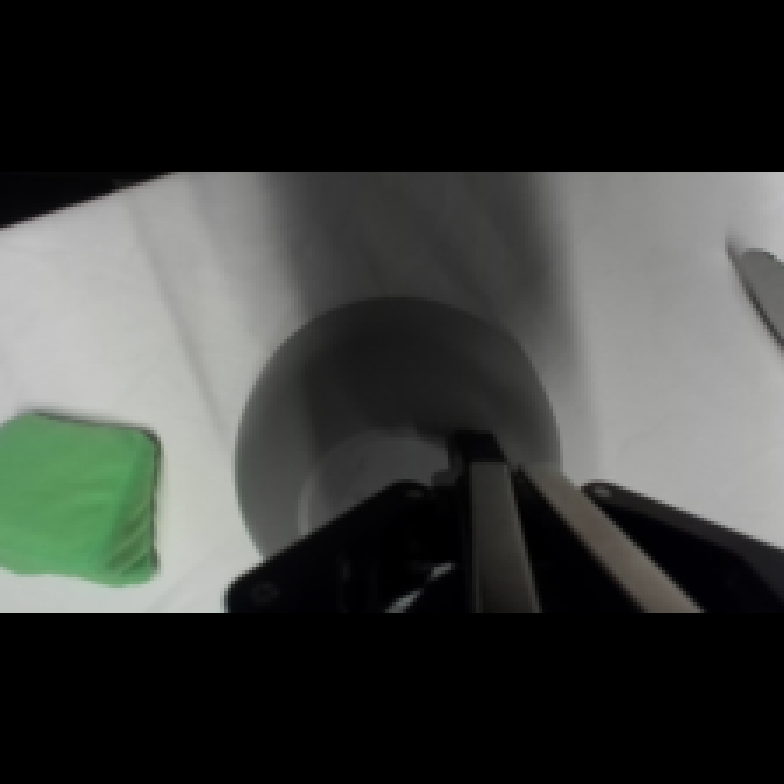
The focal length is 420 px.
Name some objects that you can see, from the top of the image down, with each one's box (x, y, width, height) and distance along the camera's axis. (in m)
gray bowl: [234, 301, 326, 255], 0.174 m
green sponge: [0, 416, 161, 172], 0.209 m

